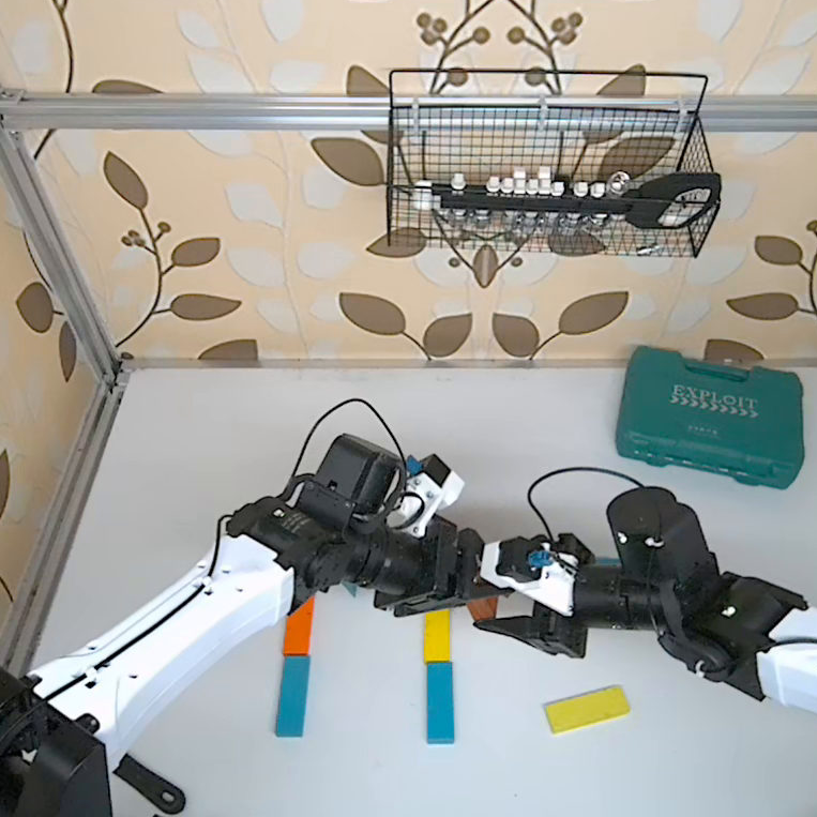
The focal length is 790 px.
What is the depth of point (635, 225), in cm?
91.6
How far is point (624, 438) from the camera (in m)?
1.091
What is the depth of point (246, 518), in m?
0.600
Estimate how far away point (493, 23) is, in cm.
87.4
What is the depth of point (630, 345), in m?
1.219
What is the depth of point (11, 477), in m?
1.009
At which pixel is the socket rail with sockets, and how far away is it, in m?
(529, 198), 0.835 m
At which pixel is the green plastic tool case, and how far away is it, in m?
(674, 411), 1.110 m
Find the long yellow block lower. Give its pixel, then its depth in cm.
(590, 708), 89.1 cm
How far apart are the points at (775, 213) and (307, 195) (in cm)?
62.4
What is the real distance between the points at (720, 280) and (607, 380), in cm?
21.4
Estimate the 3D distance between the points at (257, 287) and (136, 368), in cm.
25.6
